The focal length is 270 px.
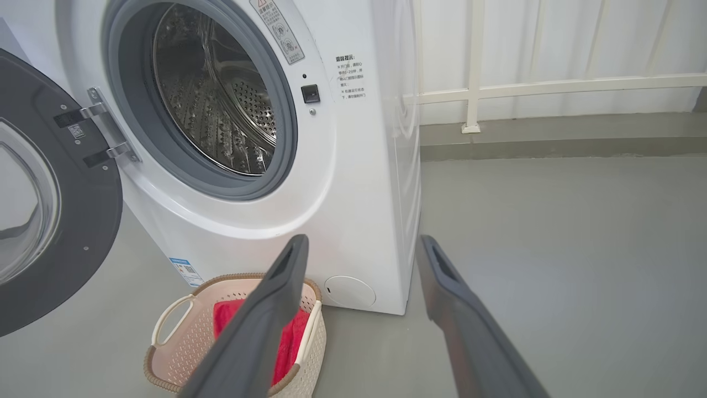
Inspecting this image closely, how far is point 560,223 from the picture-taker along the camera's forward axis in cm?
69.8

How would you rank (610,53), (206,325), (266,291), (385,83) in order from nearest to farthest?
(266,291), (385,83), (206,325), (610,53)

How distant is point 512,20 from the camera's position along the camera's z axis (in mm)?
907

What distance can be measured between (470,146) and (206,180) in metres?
0.912

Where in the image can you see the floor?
(552, 248)

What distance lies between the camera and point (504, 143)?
3.261 ft

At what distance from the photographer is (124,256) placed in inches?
36.31

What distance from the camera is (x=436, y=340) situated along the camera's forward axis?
494 millimetres

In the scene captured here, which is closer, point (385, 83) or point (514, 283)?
point (385, 83)

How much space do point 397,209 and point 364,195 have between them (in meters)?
0.059

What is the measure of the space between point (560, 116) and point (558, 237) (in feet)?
2.284

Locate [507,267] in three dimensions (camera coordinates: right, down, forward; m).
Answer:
(0.356, 0.162, 0.610)

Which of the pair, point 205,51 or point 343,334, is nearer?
point 343,334

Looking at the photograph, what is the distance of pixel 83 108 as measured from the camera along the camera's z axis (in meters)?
0.418

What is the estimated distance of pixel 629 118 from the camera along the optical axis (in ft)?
3.247

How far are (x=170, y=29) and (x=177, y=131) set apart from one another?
24.3 centimetres

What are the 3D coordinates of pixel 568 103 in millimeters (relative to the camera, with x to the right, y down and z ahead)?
(870, -379, 1049)

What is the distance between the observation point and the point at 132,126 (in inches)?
17.75
